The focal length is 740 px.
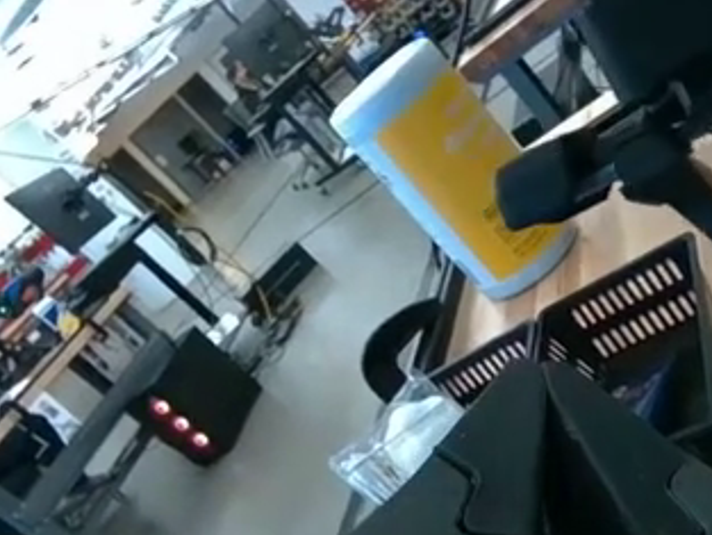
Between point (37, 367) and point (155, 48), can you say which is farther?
point (155, 48)

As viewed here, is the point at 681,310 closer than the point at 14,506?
Yes

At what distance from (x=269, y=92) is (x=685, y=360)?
5540 millimetres

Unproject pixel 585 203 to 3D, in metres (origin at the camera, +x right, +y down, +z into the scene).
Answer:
(0.097, -0.027, 0.301)

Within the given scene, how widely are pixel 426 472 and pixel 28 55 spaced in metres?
5.90

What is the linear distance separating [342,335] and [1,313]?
5.904 ft

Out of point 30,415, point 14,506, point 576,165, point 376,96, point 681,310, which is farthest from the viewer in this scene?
point 30,415

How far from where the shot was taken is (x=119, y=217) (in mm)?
4507

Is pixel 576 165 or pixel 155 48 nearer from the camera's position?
pixel 576 165

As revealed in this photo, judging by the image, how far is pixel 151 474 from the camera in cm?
426.7

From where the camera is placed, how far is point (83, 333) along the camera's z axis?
4.05 meters

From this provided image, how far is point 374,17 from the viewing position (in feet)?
17.70

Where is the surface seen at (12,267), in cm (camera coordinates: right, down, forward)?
(-187.0, 0.3, 441.6)

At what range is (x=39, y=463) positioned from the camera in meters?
3.70

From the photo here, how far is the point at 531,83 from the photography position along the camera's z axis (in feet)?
5.72

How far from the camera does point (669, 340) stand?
0.43 m

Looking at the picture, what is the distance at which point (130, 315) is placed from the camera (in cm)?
420.4

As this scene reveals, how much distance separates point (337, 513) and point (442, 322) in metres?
2.00

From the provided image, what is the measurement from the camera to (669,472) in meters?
0.07

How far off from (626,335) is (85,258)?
4213mm

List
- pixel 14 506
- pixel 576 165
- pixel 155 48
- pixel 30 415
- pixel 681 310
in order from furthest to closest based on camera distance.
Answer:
pixel 155 48 → pixel 30 415 → pixel 14 506 → pixel 681 310 → pixel 576 165

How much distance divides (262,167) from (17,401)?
274.3 cm

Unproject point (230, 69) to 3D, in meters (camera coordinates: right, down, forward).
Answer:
(-0.892, -1.459, 5.669)
